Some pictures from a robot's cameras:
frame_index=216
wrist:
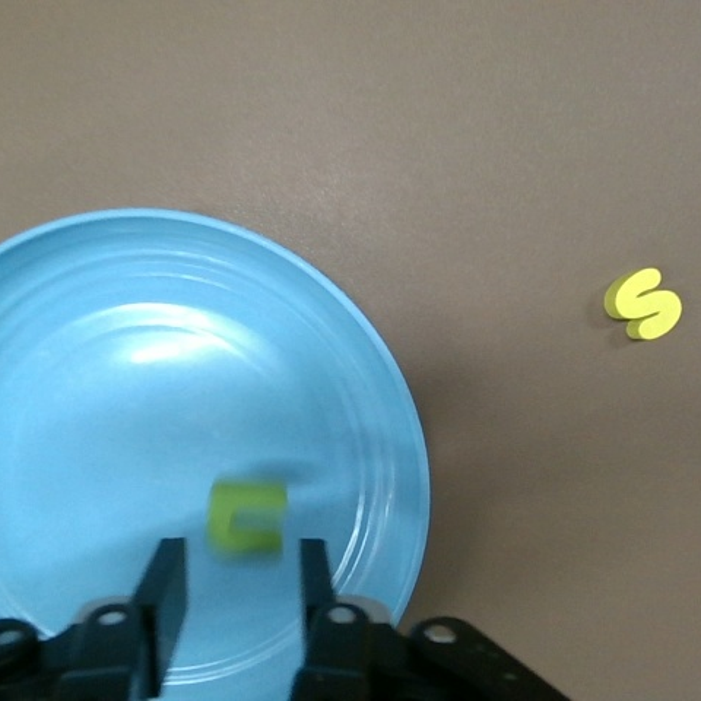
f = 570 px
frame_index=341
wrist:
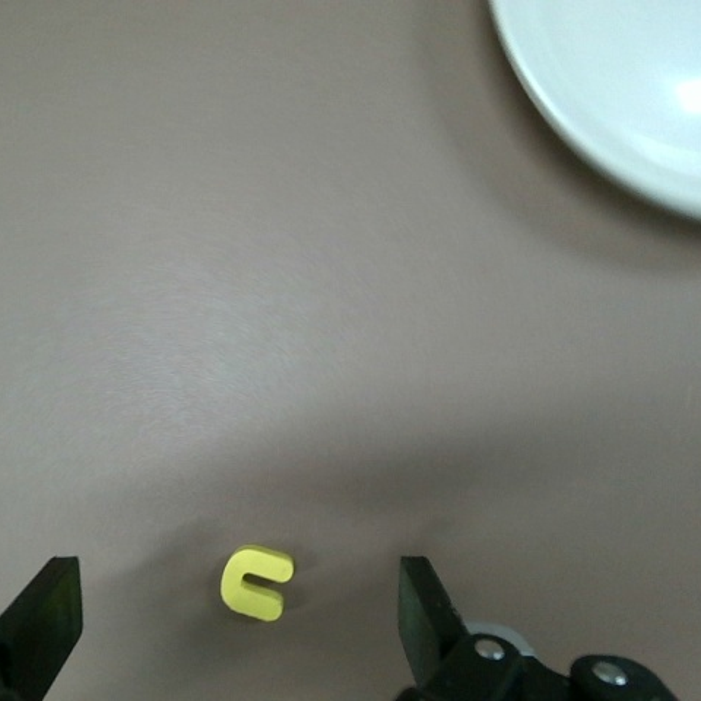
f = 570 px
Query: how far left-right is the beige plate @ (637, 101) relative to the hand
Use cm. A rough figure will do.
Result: right: 15
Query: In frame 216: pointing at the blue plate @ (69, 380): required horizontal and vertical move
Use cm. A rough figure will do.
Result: left: 7 / up: 5
